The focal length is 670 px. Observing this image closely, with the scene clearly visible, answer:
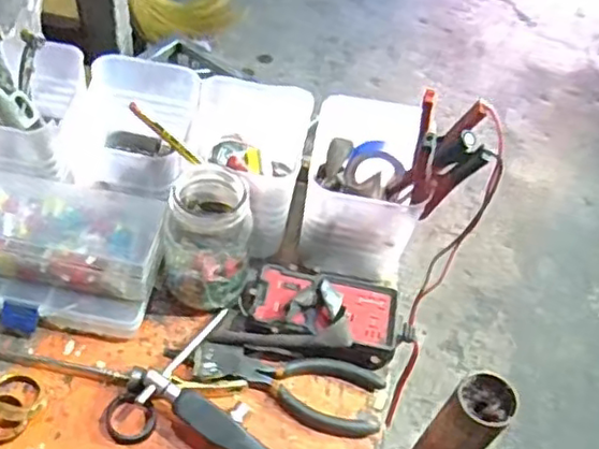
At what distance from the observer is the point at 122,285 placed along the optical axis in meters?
0.46

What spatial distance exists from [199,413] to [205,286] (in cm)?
9.7

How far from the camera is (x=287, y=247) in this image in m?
0.56

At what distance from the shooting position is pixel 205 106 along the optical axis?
0.54m

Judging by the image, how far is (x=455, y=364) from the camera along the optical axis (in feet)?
3.50

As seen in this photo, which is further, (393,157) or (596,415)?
(596,415)

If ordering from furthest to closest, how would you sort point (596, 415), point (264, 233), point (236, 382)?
point (596, 415) > point (264, 233) > point (236, 382)

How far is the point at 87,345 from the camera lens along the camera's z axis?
0.47 m

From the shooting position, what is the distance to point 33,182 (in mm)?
506

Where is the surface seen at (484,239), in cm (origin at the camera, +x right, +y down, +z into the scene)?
(32.0, 3.0, 122.5)

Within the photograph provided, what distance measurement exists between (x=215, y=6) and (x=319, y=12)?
317 millimetres

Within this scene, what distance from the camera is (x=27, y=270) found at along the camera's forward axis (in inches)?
18.40

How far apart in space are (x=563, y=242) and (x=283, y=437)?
953mm

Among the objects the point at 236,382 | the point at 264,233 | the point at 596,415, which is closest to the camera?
the point at 236,382

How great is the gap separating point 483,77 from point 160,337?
1231mm

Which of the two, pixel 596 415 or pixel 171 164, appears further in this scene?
pixel 596 415

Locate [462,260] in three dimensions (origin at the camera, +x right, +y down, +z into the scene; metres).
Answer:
(0.275, 0.066, 1.193)

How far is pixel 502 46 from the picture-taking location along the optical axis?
1.64m

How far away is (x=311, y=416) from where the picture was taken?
458 mm

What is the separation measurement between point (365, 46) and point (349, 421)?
49.69 inches

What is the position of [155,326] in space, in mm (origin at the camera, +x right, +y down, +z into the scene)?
(-109, 77, 492)

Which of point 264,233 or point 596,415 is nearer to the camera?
point 264,233

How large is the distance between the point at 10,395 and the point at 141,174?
0.601ft
